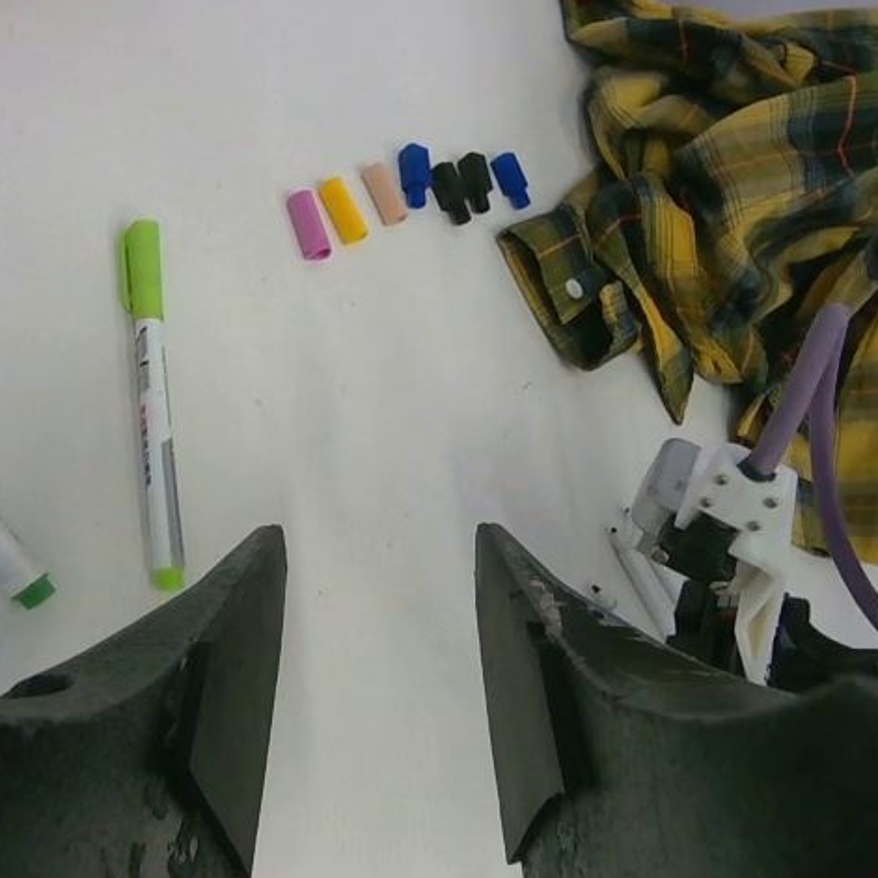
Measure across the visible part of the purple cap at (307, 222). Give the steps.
True size ~ 3.3 cm
Edges: (297, 192), (320, 259)
Size in pixels = sqrt((320 - 297)**2 + (259 - 192)**2) = 71 px
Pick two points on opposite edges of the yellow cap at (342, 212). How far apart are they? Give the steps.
True size ~ 3.2 cm
Edges: (327, 181), (357, 241)
Size in pixels = sqrt((357 - 327)**2 + (241 - 181)**2) = 67 px
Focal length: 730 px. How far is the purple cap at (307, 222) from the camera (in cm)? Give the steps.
Depth = focal length * true size / size in pixels = 730 * 3.3 / 71 = 33.9 cm
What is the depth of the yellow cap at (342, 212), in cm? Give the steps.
Depth = focal length * true size / size in pixels = 730 * 3.2 / 67 = 34.9 cm
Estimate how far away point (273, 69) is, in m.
0.353
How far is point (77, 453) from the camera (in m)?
0.248
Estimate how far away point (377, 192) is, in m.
0.366
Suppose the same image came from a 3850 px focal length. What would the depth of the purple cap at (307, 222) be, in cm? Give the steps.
Depth = focal length * true size / size in pixels = 3850 * 3.3 / 71 = 178.9 cm
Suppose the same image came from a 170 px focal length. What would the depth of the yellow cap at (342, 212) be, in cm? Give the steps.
Depth = focal length * true size / size in pixels = 170 * 3.2 / 67 = 8.1 cm
